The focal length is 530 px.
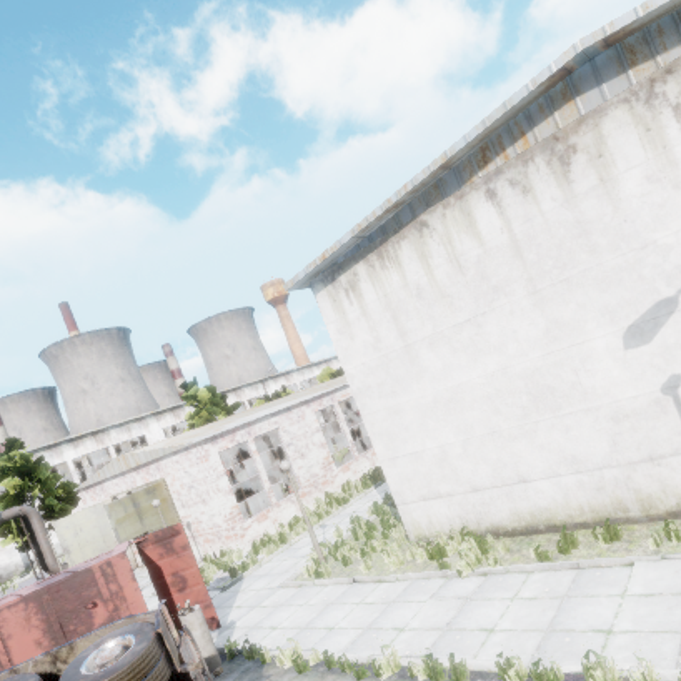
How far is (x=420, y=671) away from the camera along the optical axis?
8.20 m

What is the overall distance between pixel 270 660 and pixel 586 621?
6532 millimetres

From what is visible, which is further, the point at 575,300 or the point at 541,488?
the point at 541,488

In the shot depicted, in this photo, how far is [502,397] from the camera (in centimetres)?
1212

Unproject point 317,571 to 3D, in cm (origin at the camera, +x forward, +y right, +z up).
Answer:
(1470, -65, -661)

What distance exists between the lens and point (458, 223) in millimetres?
12124

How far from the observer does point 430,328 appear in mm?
12985

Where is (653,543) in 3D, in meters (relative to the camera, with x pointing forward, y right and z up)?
(9.47, 5.81, -3.78)

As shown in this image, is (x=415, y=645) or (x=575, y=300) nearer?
(x=415, y=645)

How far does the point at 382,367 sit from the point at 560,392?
458 centimetres

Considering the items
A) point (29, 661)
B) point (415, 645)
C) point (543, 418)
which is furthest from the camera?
point (543, 418)

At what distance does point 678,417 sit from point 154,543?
1291cm

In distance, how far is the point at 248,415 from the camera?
2732 cm

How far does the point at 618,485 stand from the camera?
10.8m

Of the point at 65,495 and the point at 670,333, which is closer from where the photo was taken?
the point at 670,333

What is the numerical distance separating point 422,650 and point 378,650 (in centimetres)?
99

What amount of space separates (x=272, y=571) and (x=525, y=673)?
460 inches

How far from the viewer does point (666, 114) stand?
9446 mm

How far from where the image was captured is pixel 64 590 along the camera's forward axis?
473 inches

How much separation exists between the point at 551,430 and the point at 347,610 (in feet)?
20.6

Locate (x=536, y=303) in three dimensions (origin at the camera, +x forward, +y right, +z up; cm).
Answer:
(1131, 419, 74)

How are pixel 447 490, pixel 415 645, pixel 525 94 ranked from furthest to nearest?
1. pixel 447 490
2. pixel 525 94
3. pixel 415 645

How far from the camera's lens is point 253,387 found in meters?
68.8
